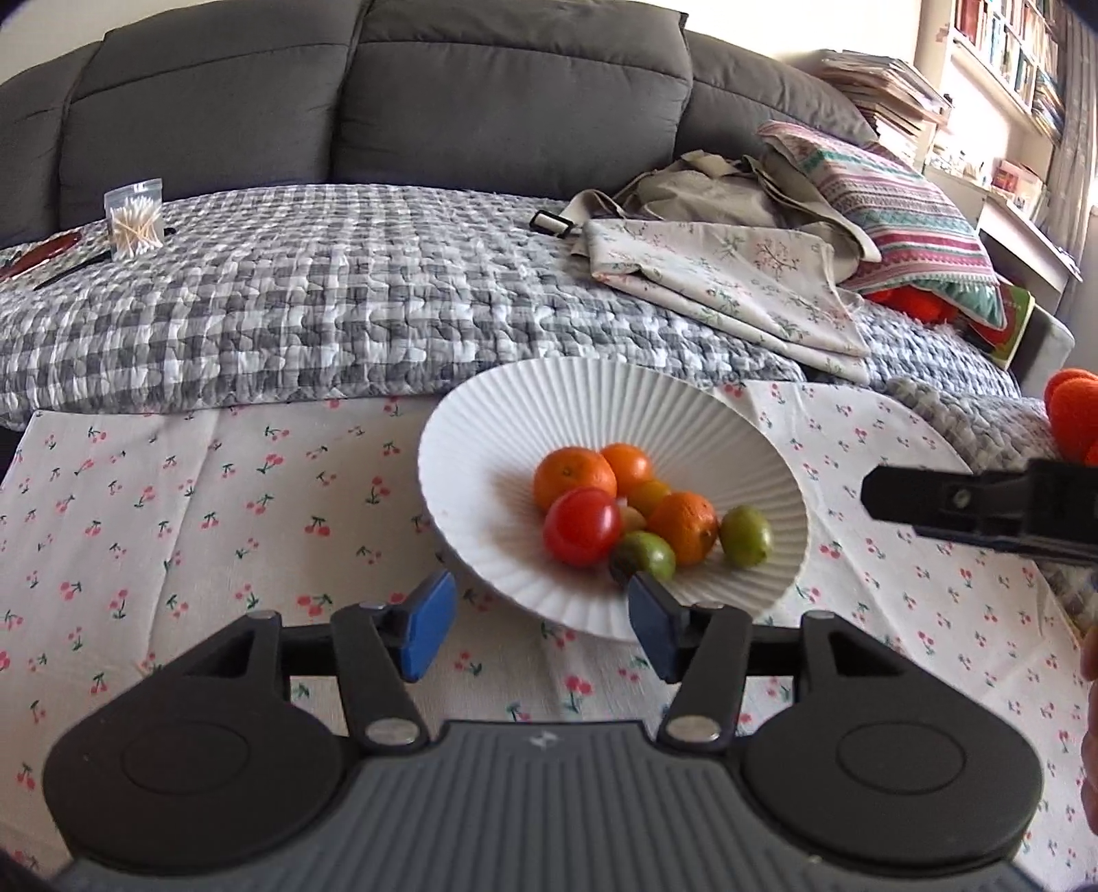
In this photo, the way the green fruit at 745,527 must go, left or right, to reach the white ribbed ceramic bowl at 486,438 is left.
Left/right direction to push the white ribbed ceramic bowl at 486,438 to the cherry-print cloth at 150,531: left.
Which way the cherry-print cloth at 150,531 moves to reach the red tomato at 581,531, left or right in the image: right.
